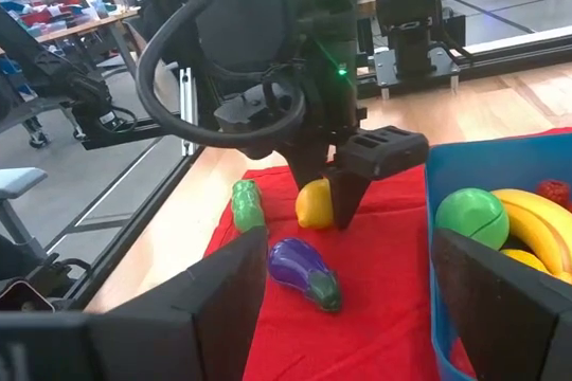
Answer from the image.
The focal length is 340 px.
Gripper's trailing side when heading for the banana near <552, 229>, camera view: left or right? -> Left
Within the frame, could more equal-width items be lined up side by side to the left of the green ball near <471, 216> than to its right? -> Yes
